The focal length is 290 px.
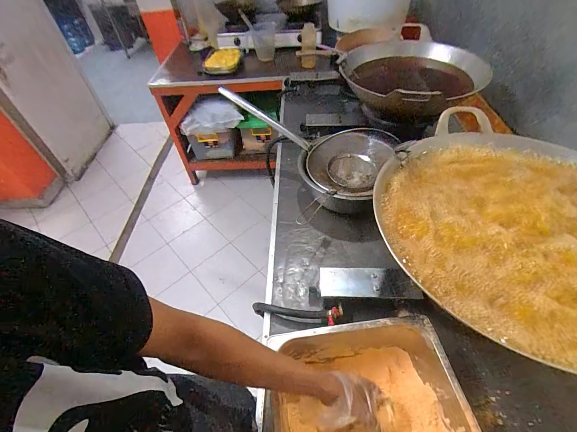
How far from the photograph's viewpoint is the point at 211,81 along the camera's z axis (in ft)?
5.29

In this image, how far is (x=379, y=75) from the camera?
47.13 inches

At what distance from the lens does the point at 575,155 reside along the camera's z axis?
2.217ft

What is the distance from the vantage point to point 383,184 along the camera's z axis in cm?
65.2

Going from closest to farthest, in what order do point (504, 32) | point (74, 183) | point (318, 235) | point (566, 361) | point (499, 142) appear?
point (566, 361) → point (499, 142) → point (318, 235) → point (504, 32) → point (74, 183)

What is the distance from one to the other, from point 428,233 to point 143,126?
104.98 inches

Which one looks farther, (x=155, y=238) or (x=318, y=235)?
(x=155, y=238)

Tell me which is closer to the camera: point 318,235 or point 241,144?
point 318,235

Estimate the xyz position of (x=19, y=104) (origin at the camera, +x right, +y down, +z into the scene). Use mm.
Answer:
(-1804, -747, 1947)

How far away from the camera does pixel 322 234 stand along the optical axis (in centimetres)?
92.5

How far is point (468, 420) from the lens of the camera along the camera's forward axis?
1.569 feet

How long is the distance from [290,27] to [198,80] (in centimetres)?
65.3

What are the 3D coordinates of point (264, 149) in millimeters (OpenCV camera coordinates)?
(-172, -478, 2072)

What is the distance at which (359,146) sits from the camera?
1028mm

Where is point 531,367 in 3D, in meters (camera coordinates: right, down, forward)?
(0.530, 0.331, 0.637)

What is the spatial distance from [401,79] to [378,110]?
0.20 m

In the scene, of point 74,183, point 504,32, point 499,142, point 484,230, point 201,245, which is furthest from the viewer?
point 74,183

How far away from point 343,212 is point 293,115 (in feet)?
3.24

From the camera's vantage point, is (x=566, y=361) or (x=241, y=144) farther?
(x=241, y=144)

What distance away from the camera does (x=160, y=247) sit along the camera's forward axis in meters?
1.94

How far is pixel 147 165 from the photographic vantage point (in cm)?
243.5

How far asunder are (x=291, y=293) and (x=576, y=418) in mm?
631

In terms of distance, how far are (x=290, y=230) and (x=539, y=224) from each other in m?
0.60
